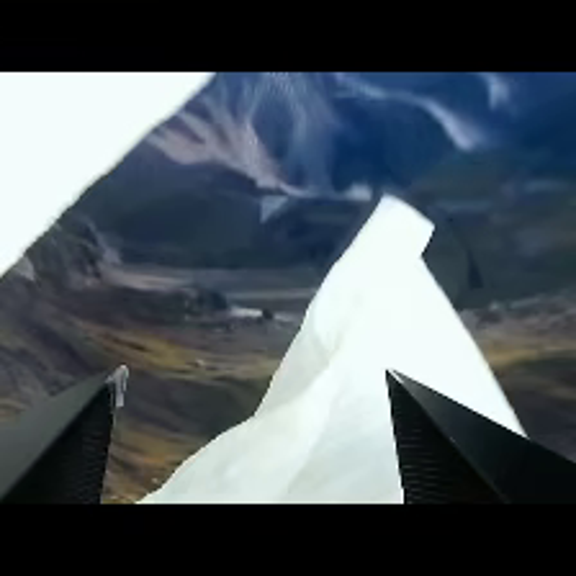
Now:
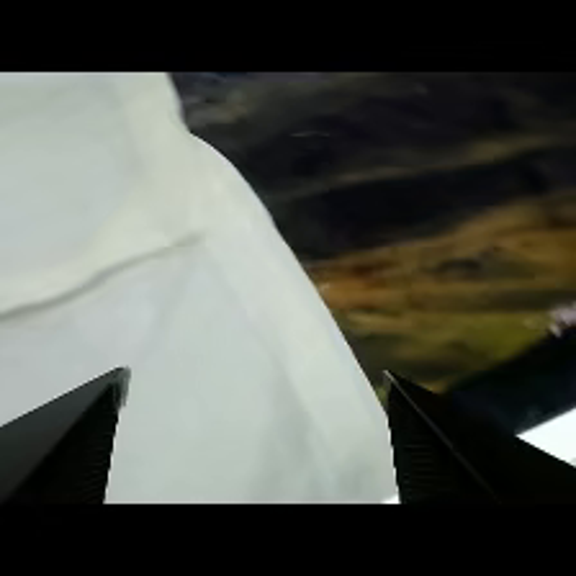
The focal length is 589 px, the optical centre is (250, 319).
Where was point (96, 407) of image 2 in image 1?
on the gripper
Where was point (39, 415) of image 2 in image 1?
on the gripper
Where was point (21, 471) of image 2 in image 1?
on the gripper
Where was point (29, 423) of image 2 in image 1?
on the gripper
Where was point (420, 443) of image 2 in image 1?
on the gripper
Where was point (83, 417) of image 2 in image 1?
on the gripper
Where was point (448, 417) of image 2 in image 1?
on the gripper
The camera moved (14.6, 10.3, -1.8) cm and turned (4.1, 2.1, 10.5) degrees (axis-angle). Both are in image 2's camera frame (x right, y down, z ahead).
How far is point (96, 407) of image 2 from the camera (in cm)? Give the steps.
Match in image 1: it moves with the camera, so can't triangulate
Depth by eye ≈ 9.9 cm
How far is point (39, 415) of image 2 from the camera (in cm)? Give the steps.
Match in image 1: it moves with the camera, so can't triangulate
Depth by eye ≈ 9.2 cm
